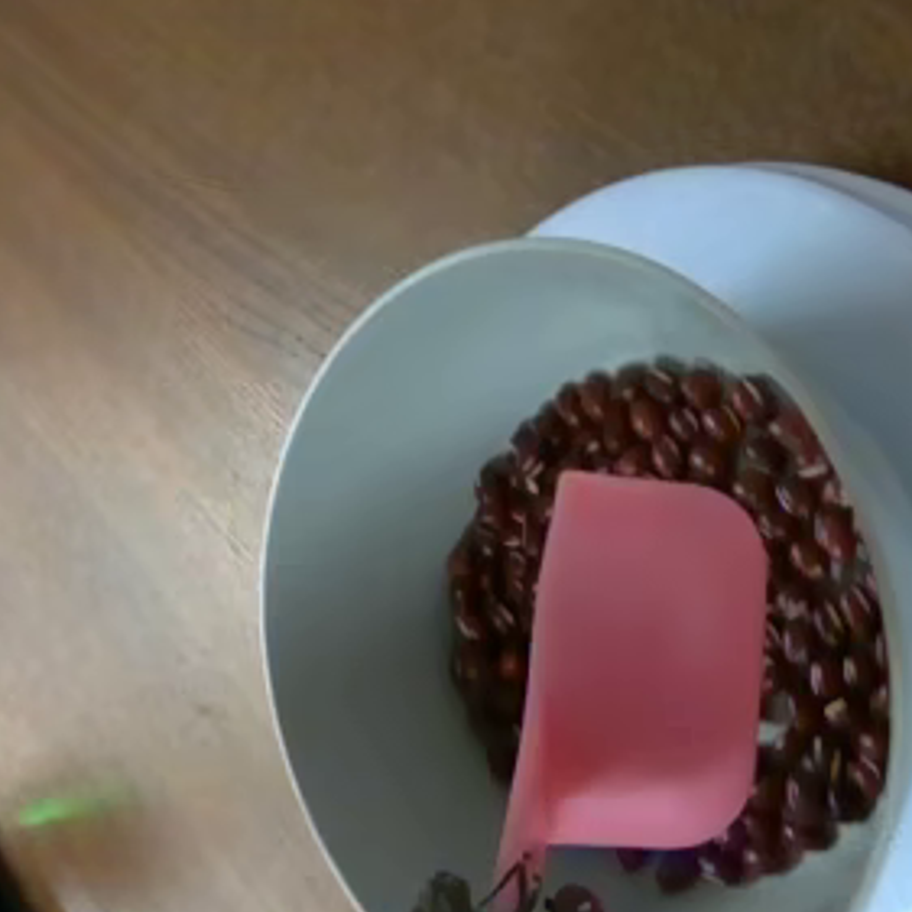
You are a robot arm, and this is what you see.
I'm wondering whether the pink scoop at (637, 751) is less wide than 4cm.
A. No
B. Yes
B. Yes
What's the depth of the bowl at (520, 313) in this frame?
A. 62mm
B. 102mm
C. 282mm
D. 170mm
D. 170mm
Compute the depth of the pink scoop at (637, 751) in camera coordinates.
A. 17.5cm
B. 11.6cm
B. 11.6cm
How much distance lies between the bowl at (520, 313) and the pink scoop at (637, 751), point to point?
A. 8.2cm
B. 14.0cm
A. 8.2cm
